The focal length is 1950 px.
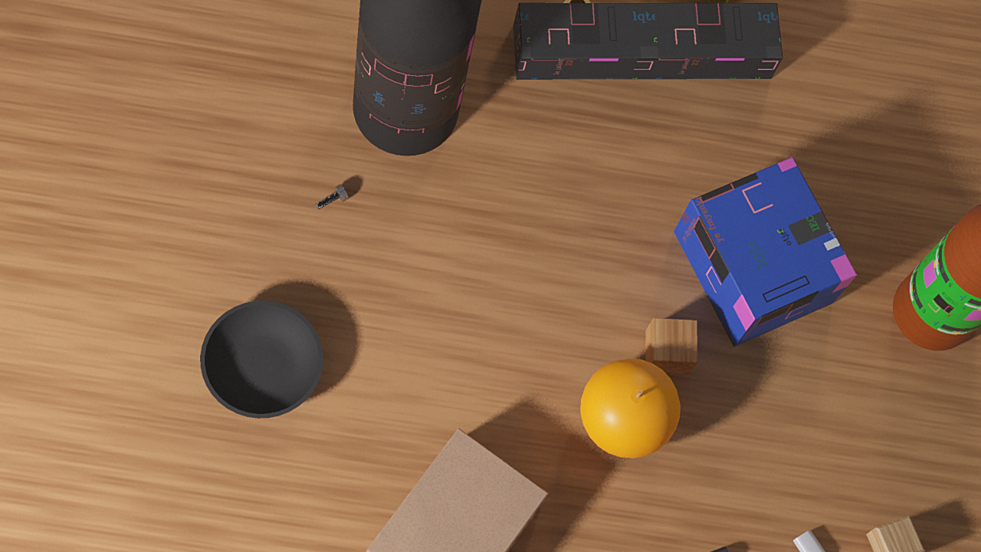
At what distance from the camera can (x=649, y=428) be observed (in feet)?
4.180

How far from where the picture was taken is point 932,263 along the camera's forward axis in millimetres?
1292

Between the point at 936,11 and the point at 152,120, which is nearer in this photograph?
the point at 152,120

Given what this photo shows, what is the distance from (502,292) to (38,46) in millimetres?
372

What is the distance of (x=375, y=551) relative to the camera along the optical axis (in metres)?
1.246

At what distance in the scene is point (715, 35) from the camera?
1390mm

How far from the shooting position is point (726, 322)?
1.350 metres

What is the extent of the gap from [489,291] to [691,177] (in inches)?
6.75

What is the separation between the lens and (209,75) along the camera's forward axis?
1384 mm

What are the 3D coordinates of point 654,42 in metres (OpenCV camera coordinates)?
(0.117, -0.166, 1.384)

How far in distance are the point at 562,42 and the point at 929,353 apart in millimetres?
338

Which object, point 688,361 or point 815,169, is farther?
point 815,169

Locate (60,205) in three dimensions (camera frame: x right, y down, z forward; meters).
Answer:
(-0.296, -0.049, 1.342)

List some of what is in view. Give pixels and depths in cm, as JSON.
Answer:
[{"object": "box", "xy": [646, 41], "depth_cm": 138.4}, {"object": "bolt", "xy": [335, 196], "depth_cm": 135.5}]

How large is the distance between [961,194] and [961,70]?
0.098 meters

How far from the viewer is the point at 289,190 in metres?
1.362

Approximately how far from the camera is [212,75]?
1384 millimetres

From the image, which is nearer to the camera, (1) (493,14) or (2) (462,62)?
(2) (462,62)
